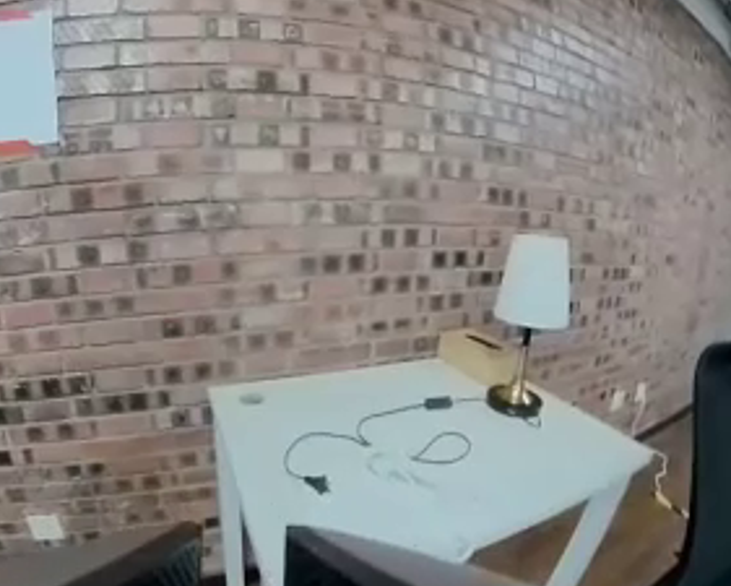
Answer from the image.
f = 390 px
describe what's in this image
A white table against a brick wall holds a lamp with a white shade, a tan box and a loose black cord with a plug, with part of a black chair at the right edge.
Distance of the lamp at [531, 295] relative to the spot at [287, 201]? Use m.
about 0.554 metres
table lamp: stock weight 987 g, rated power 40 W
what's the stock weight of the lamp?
The lamp's stock weight is 987 g.
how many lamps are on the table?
There is one lamp on the table.
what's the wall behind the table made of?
It looks like brick.
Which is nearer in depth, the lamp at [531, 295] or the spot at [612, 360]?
the lamp at [531, 295]
